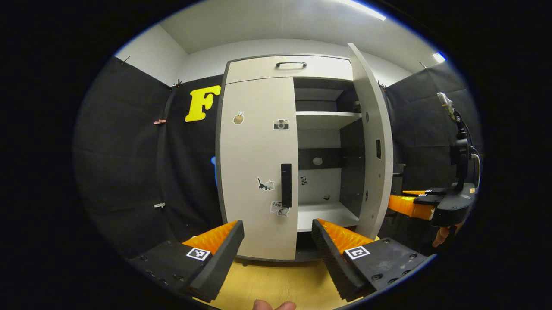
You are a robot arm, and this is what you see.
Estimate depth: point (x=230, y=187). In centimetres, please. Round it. Close to 43 cm.
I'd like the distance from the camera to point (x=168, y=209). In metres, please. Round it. About 0.78 m.
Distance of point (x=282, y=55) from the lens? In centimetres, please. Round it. I'd estimate 42 cm.
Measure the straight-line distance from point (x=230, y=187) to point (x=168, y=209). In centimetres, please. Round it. It comes to 87 cm.
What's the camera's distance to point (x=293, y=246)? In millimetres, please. Its depth is about 415 mm.
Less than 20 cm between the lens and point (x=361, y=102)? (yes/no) No
